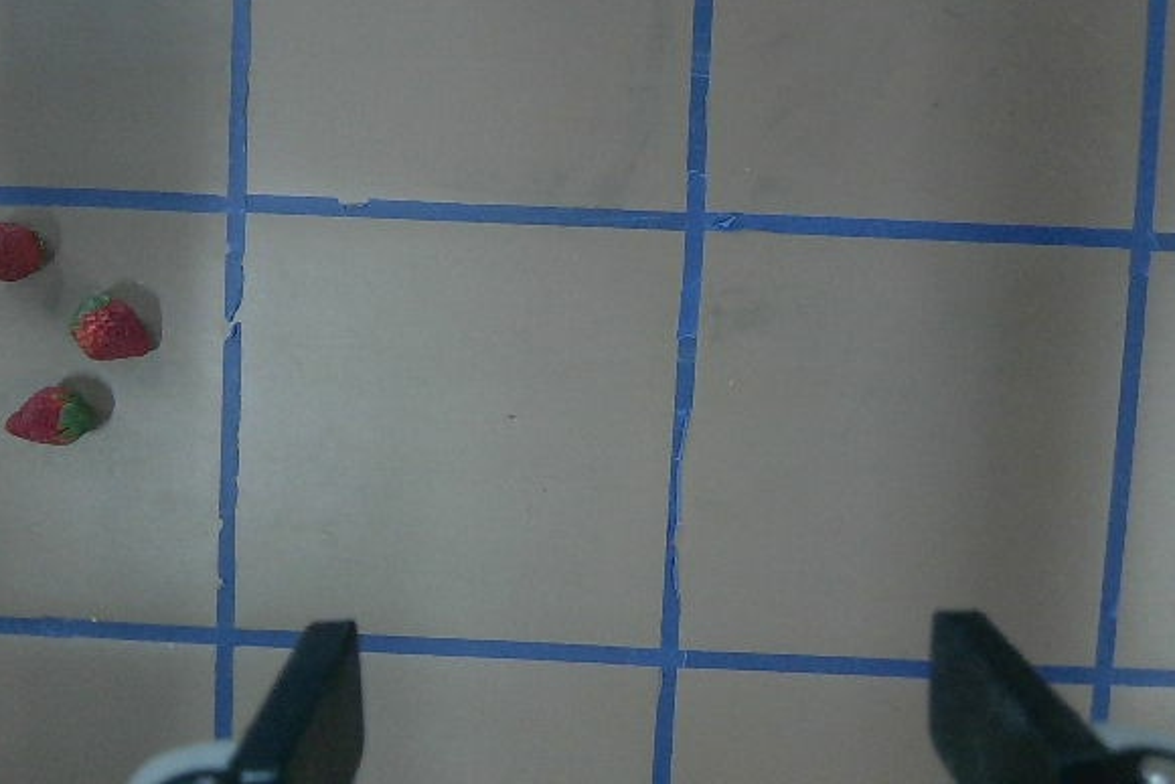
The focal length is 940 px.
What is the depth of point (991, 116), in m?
0.490
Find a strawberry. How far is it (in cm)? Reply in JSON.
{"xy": [108, 329], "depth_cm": 47.7}
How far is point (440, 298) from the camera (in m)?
0.499
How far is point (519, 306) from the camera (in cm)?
49.9
